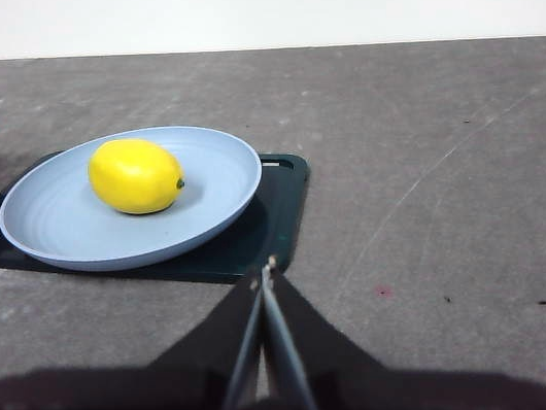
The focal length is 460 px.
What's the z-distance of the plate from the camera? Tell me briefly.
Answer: Approximately 14.5 inches.
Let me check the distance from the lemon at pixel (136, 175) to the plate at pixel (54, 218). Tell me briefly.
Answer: Close to 3.5 inches.
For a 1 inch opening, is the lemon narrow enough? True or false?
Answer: false
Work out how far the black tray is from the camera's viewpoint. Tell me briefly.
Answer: Somewhere near 13.4 inches.
